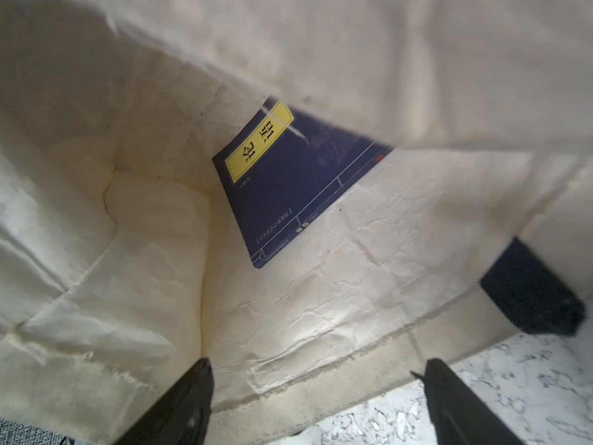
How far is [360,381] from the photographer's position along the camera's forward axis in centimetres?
19.4

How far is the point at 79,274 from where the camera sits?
14.3 cm

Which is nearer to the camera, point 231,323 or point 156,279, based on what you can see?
point 156,279

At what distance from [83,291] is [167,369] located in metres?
0.06

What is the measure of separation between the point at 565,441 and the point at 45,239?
26.5 cm

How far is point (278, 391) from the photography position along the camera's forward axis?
208mm

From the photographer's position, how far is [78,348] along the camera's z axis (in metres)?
0.14

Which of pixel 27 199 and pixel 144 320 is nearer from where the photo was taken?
pixel 27 199

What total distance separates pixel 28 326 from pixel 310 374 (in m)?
0.16

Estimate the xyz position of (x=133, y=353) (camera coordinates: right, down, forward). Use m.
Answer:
(-0.087, 0.067, 0.158)

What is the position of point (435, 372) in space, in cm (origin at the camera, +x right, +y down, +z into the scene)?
(4.9, 4.9, 9.2)

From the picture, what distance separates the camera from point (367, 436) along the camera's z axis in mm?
188

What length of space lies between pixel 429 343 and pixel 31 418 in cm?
20.7

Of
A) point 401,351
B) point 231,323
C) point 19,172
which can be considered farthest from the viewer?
point 231,323

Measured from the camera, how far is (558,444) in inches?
5.00

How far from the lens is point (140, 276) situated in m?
0.18

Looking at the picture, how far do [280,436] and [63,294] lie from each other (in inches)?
6.12

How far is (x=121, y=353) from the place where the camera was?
0.504 ft

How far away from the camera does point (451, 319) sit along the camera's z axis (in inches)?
6.59

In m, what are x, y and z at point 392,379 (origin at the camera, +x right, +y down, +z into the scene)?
(0.067, 0.102, 0.183)

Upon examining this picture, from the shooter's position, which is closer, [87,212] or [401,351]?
[87,212]

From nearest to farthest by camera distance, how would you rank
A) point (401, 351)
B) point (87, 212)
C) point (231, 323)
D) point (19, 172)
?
point (19, 172)
point (87, 212)
point (401, 351)
point (231, 323)

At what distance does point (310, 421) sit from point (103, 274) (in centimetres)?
16.0
